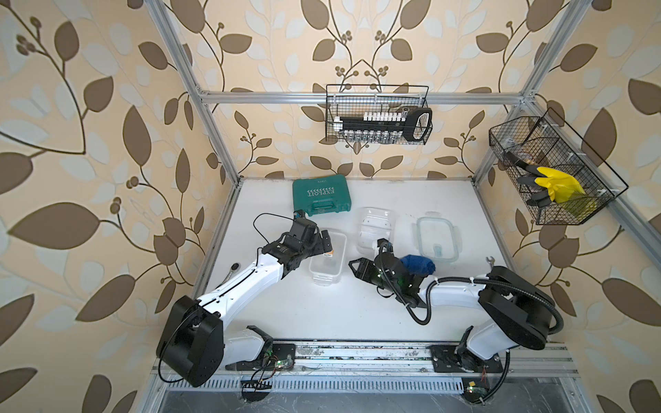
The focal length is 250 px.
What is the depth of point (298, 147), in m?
1.127
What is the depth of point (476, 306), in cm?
50.7
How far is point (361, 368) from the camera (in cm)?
74.1
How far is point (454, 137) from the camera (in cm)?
109.4
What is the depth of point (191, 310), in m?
0.433
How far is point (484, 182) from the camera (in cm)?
122.3
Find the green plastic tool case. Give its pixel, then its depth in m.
(311, 196), 1.104 m
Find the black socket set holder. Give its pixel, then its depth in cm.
(416, 124), 85.3 cm
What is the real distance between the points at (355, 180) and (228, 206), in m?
0.613
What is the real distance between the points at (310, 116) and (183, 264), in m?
0.714
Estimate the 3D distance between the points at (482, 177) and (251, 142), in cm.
108.8
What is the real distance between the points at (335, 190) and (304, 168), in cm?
21.2
